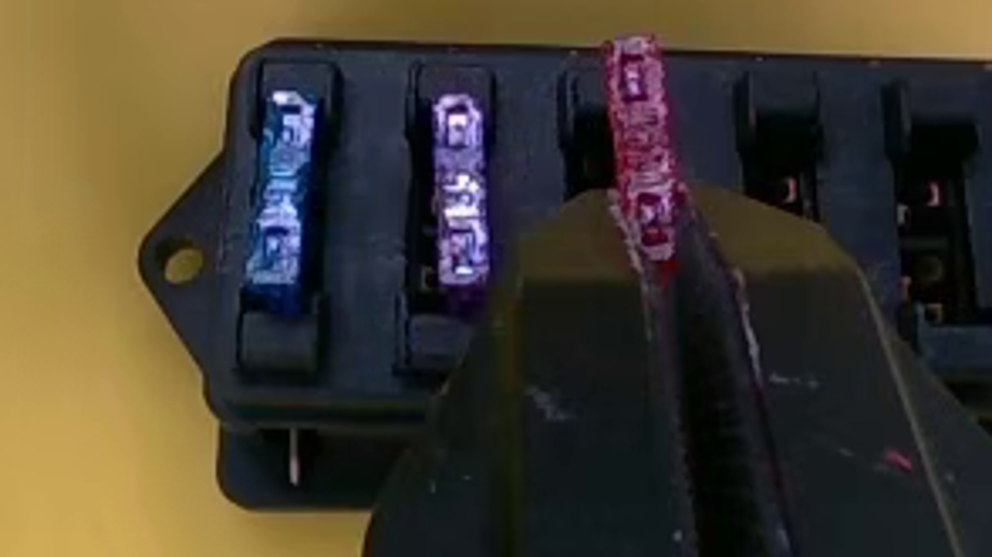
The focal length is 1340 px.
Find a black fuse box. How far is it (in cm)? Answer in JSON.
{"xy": [980, 183], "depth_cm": 13.0}
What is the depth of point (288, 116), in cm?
12.7
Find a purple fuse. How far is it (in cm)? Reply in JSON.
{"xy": [460, 133], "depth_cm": 12.7}
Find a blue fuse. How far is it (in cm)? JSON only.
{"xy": [281, 210], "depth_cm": 12.3}
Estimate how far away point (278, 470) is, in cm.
13.2
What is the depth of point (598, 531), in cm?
6.2
